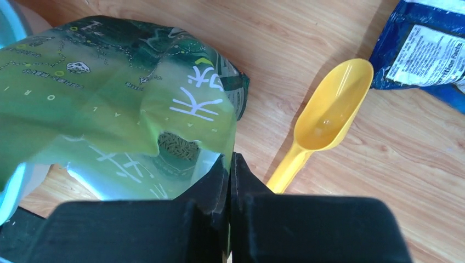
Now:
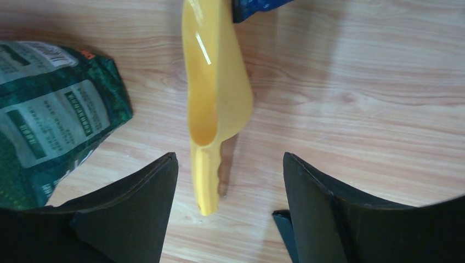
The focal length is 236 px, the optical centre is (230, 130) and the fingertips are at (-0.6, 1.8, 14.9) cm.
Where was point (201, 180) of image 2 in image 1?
[285, 176]
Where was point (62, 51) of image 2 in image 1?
[231, 65]
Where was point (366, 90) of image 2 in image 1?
[394, 146]
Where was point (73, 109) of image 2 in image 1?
[237, 103]
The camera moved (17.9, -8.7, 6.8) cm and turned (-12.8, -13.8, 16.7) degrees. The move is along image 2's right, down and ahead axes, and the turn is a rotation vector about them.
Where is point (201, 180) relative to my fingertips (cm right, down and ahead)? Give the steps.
In image 1: (285, 176)
Lens distortion: small
Without the rotation = (285, 176) rotated by (12.8, 13.8, -16.7) degrees = (353, 97)
Parallax in x = 353 - 201 = 152 px
Pixels from centre = 353 - 230 = 123 px
Depth = (focal length * move right - pixels from centre * move ahead) / parallax = (236 * 17.9 - 123 * 6.8) / 152 = (4224.4 - 836.4) / 152 = 3388 / 152 = 22.3 cm
Right of the camera = (x - centre x) * depth / focal length = (201 - 230) * 22.3 / 236 = -2.7 cm
Down from the camera = (y - centre y) * depth / focal length = (180 - 130) * 22.3 / 236 = 4.7 cm
Offset = (right, down, depth) - fingertips = (-2.7, 4.7, 22.3) - (-0.6, 1.8, 14.9) = (-2.1, 2.9, 7.4) cm
Between the fingers? no
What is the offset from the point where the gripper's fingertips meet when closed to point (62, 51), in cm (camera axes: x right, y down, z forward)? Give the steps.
In image 1: (231, 65)
Lens distortion: small
Without the rotation = (231, 65) rotated by (12.8, 13.8, -16.7) degrees = (262, -4)
Parallax in x = 262 - 62 = 200 px
Pixels from centre = 262 - 230 = 32 px
Depth = (focal length * move right - pixels from centre * move ahead) / parallax = (236 * 17.9 - 32 * 6.8) / 200 = (4224.4 - 217.6) / 200 = 4006.8 / 200 = 20.0 cm
Right of the camera ≈ -14.4 cm
Down from the camera ≈ -6.7 cm
Offset = (right, down, depth) - fingertips = (-14.4, -6.7, 20.0) - (-0.6, 1.8, 14.9) = (-13.8, -8.5, 5.1) cm
Between the fingers? no
